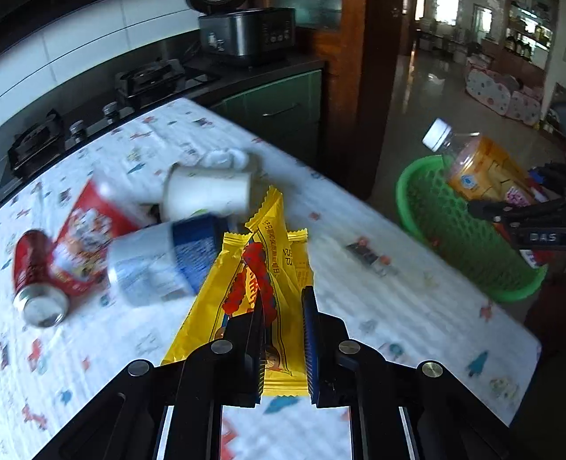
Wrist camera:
the point at <103, 334> z-depth - 203 mm
camera depth of the point at <110, 321> - 212 mm
distance camera to the point at <315, 364> - 79 mm
the point at <442, 332> z-depth - 193 mm
the point at <440, 84> depth value - 2802 mm
